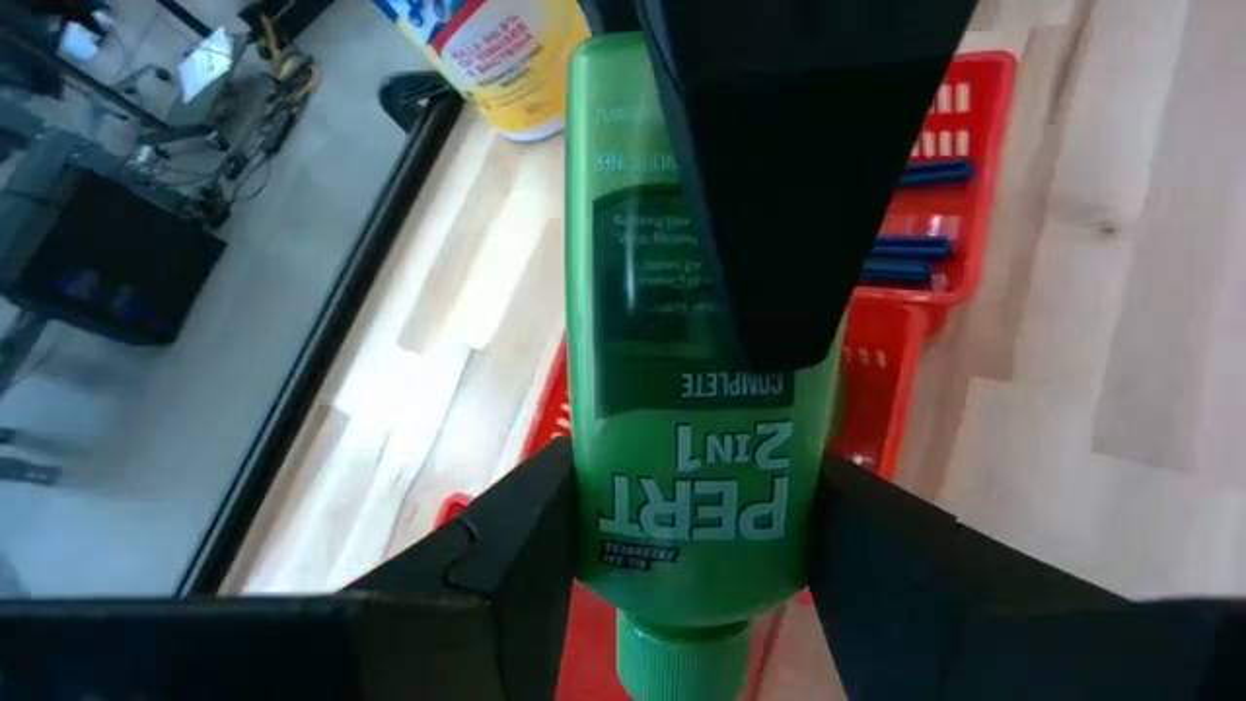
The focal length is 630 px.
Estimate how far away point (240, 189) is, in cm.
246.4
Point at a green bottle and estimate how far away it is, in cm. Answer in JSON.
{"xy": [697, 431], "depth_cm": 8.3}
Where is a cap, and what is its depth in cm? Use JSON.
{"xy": [682, 663], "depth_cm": 9.3}
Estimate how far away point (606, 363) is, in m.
0.084
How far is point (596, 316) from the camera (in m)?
0.084
